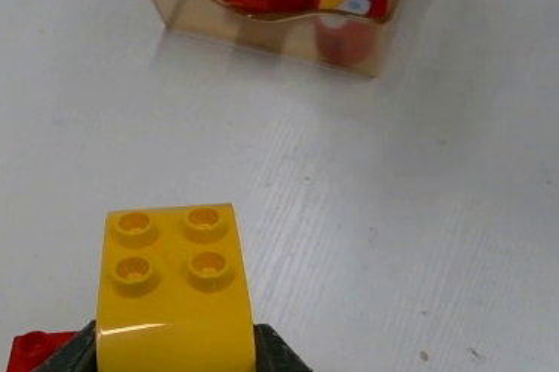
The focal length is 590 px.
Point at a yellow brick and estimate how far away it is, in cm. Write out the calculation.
Location: (174, 324)
Edge pixels: (96, 327), (251, 315)
Span in the image = sqrt((251 - 96)^2 + (327 - 315)^2) = 155 px
Actual span ≈ 3.1 cm
Distance = focal length * actual span / span in the image = 590 * 3.1 / 155 = 11.8 cm
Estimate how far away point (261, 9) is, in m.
0.35
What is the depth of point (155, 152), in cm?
38.8
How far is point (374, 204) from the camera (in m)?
0.35
